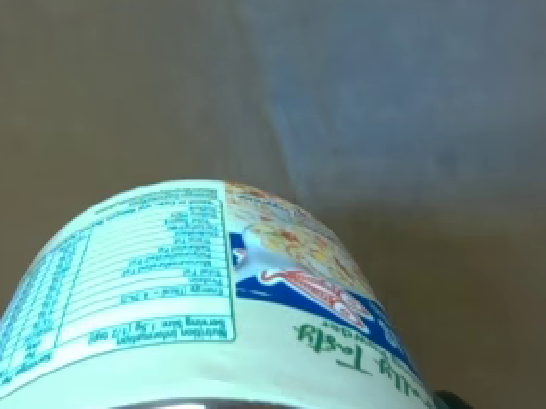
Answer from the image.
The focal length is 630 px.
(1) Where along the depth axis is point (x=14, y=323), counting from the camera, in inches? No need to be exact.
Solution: 3
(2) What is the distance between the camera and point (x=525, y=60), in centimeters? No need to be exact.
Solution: 15
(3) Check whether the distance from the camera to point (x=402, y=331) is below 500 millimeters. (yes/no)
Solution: Yes
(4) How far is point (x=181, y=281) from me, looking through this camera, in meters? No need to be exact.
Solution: 0.08
